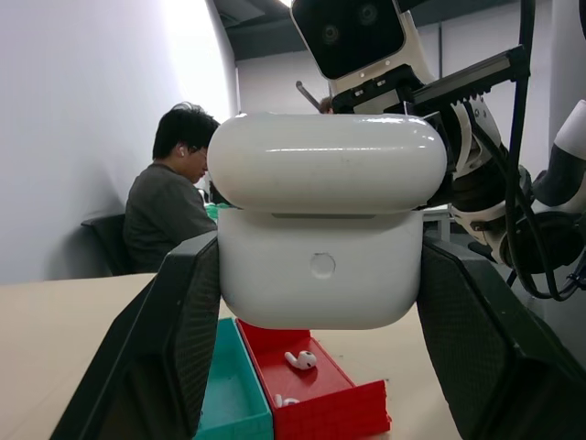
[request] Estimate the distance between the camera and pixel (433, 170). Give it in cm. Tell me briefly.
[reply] Approximately 7.6 centimetres.
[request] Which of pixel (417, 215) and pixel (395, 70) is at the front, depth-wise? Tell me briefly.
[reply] Going with pixel (417, 215).
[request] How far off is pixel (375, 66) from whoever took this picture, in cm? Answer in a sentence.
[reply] That's 16.6 centimetres.
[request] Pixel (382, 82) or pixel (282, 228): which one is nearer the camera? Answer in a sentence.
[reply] The nearer one is pixel (282, 228).
